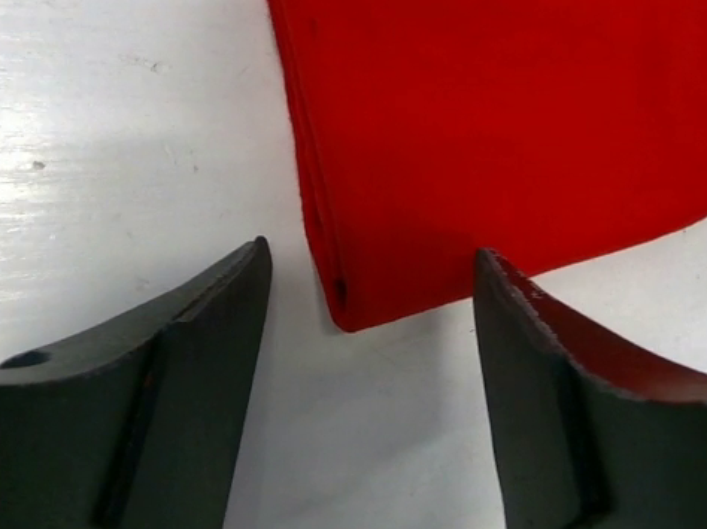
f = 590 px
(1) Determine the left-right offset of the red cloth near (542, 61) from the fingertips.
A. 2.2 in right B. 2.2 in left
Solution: A
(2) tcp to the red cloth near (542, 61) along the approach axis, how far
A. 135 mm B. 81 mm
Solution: B
